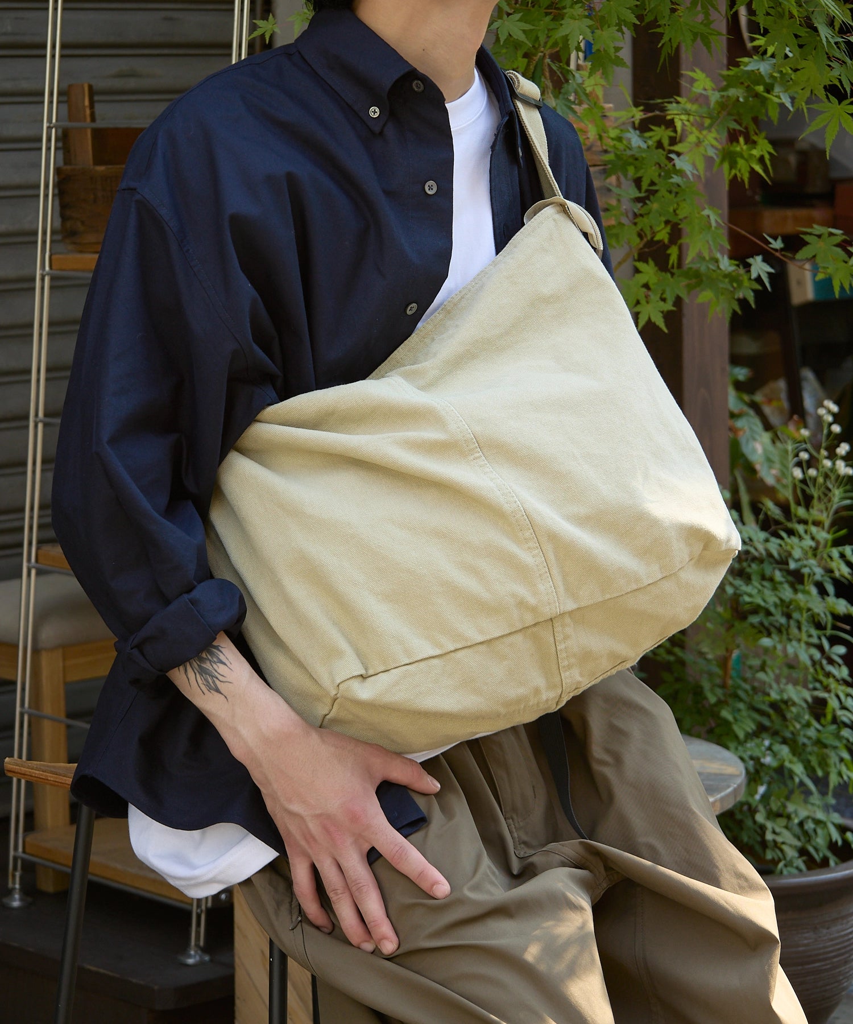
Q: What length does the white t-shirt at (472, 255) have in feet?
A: 2.4 feet
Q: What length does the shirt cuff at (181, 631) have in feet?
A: 0.4 feet
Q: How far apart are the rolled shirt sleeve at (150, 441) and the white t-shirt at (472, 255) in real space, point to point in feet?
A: 1.2 feet
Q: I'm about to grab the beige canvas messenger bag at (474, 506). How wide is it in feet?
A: 1.4 feet
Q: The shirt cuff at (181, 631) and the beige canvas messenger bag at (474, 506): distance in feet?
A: 0.8 feet
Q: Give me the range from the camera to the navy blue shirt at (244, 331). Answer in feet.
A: 4.8 feet
